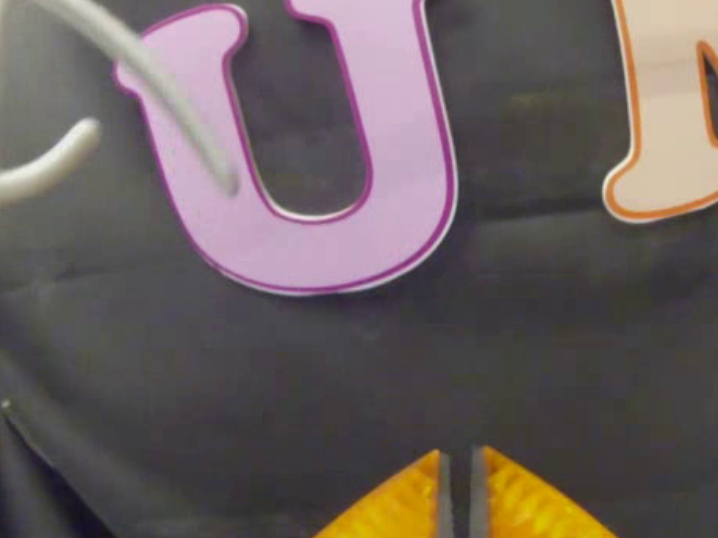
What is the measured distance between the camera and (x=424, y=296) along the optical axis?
0.378m

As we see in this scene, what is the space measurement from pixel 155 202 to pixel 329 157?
16.5cm

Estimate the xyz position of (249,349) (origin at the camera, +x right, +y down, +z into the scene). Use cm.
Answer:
(-9.9, 8.1, 43.3)

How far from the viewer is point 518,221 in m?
0.342

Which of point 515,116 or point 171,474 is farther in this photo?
point 171,474

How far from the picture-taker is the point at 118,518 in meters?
0.492

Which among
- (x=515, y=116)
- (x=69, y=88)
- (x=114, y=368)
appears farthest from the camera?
(x=114, y=368)

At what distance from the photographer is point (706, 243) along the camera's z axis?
0.310 meters

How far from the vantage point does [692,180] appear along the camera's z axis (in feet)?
0.962

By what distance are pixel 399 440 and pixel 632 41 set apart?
0.410 meters

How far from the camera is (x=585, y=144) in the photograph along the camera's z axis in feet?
1.015

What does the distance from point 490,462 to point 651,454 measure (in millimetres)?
361

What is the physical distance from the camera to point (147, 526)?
0.479 meters

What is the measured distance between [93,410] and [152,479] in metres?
0.104

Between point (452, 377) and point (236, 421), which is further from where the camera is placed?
point (236, 421)

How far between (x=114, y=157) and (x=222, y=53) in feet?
0.468

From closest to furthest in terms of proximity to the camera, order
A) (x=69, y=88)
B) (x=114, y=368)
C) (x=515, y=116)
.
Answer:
1. (x=515, y=116)
2. (x=69, y=88)
3. (x=114, y=368)

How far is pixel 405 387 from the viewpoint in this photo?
40.6 cm

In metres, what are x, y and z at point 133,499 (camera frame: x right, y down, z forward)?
(-0.271, 0.295, 0.475)

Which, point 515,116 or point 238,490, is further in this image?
point 238,490

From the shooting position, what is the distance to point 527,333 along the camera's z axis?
0.368 m

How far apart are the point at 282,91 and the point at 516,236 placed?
21.7 cm

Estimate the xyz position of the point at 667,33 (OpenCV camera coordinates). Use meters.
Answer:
(0.201, -0.182, 0.254)
